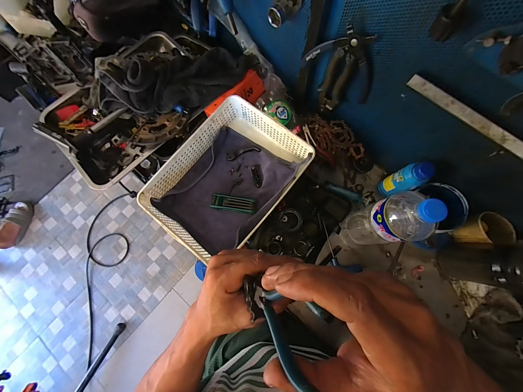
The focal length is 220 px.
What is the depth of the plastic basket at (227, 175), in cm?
52.6
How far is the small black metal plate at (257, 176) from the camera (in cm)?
54.7
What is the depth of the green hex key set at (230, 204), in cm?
52.6
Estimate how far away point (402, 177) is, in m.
0.470
